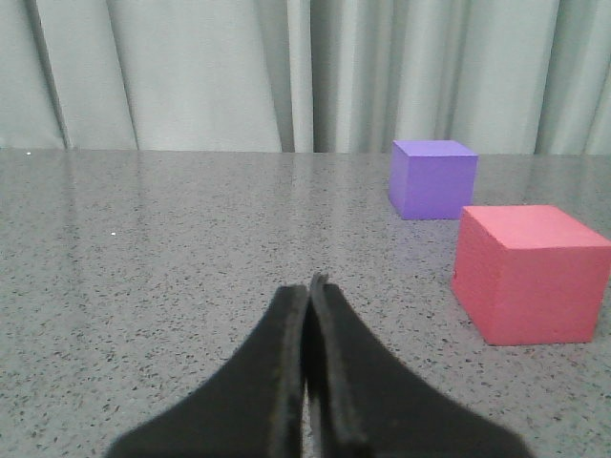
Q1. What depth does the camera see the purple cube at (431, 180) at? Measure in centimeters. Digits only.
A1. 41.0

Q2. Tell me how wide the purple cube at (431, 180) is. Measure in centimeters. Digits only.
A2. 8.0

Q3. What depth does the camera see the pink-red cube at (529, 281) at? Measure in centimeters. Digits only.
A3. 24.1

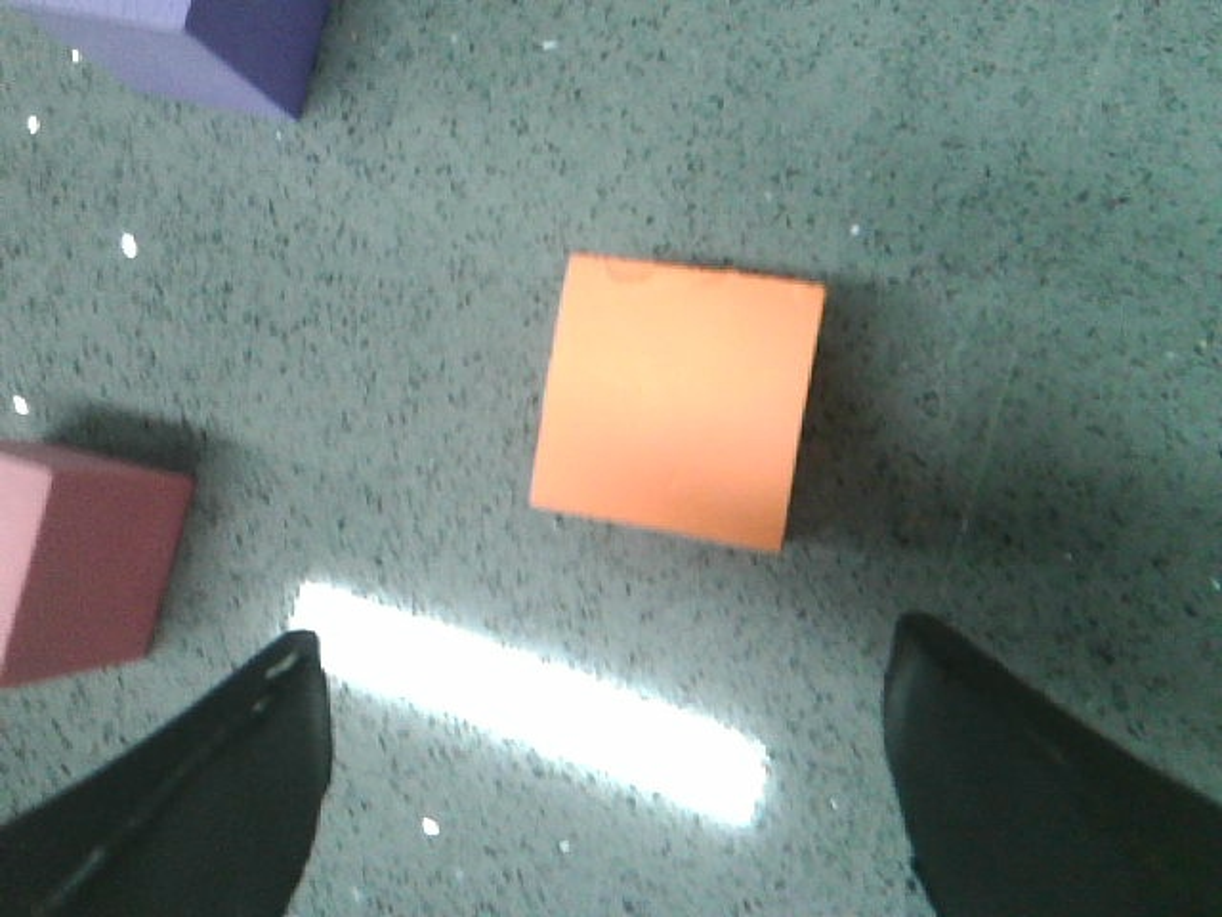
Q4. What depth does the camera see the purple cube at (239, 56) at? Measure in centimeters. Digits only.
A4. 26.6

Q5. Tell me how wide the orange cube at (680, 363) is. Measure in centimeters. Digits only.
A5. 5.8

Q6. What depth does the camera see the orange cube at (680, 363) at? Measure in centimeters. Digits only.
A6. 21.4

